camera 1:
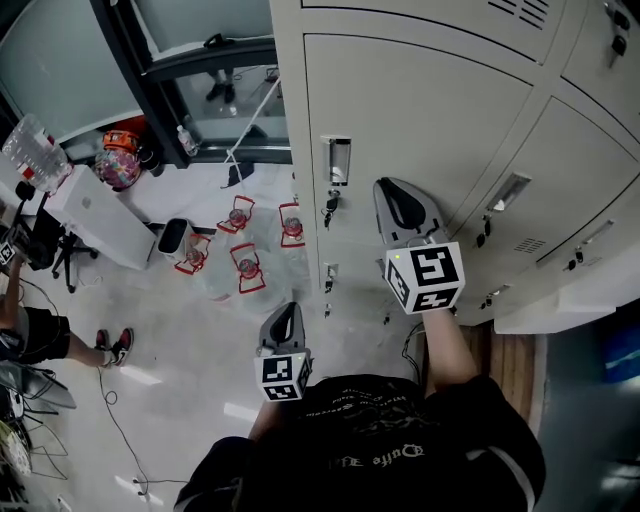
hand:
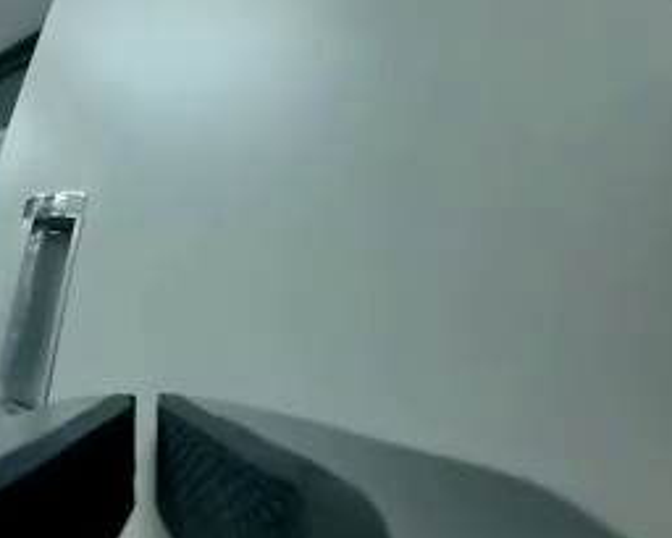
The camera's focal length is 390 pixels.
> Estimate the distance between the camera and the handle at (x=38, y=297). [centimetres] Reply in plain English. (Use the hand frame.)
Approximately 12.1 centimetres.
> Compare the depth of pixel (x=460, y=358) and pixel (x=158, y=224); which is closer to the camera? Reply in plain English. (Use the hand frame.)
pixel (x=460, y=358)
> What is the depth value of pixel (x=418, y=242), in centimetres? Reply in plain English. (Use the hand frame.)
The camera is 9.8 centimetres from pixel (x=418, y=242).
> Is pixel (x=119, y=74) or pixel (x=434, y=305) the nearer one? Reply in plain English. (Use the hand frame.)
The closer one is pixel (x=434, y=305).
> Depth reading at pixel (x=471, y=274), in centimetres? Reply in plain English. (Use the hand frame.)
It's roughly 9.4 centimetres from the lens.
